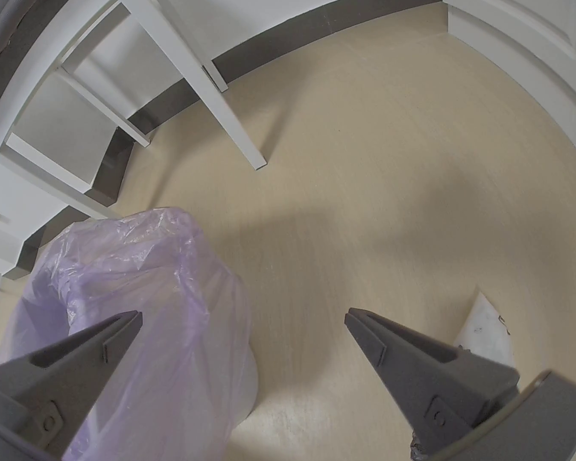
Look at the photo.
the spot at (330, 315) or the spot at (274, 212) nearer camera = The spot at (330, 315)
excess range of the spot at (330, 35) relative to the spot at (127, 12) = 9.6 inches
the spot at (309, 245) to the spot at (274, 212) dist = 3.2 inches
